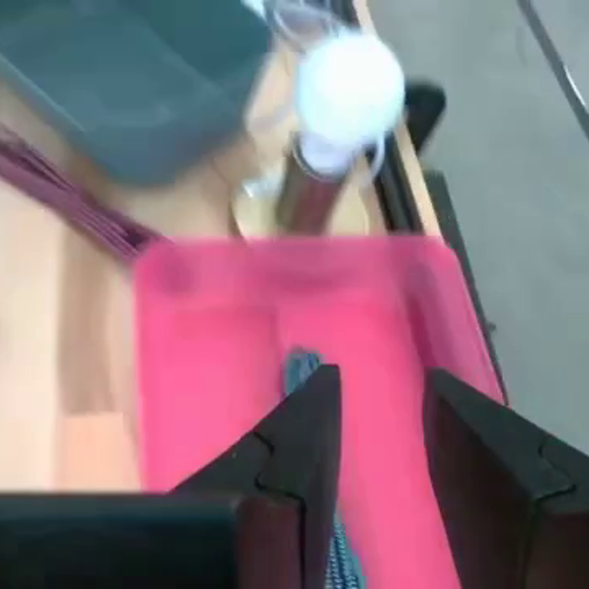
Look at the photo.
Up/down to aim the fingers at the tray at column 373, row 393 (camera frame) = Down
